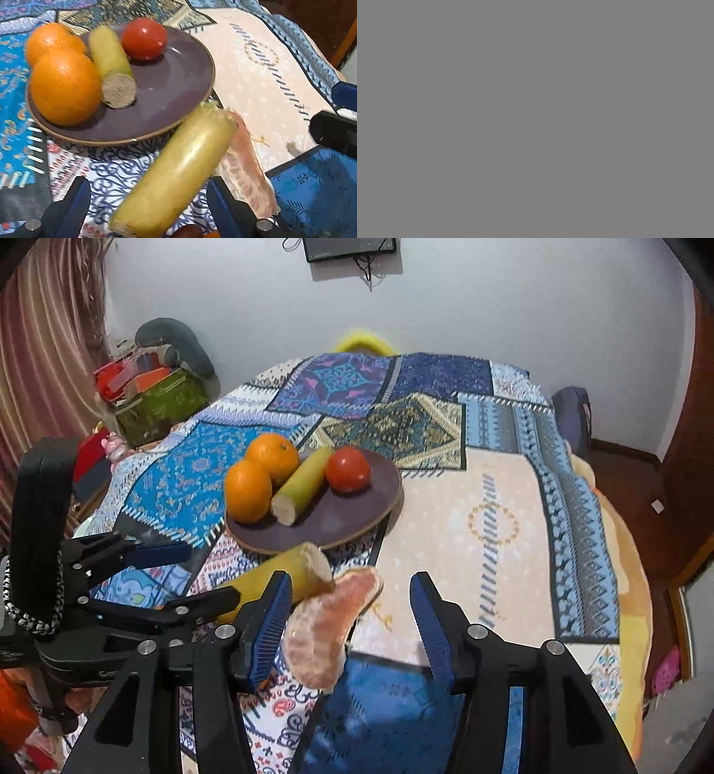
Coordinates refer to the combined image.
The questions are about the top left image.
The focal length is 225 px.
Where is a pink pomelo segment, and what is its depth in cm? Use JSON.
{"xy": [245, 172], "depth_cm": 15.5}
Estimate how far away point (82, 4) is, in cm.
34.5
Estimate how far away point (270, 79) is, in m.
0.24
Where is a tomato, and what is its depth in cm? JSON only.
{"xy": [144, 38], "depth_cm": 22.0}
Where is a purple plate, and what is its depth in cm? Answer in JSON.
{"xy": [177, 92], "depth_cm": 21.2}
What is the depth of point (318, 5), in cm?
131.6
